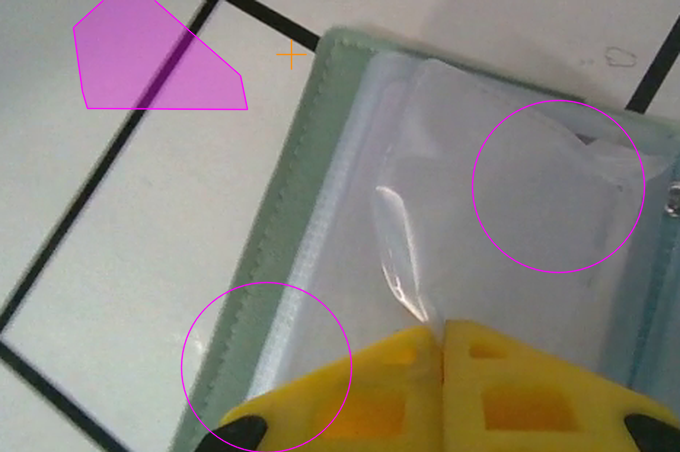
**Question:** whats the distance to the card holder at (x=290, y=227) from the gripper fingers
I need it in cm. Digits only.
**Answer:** 4.9

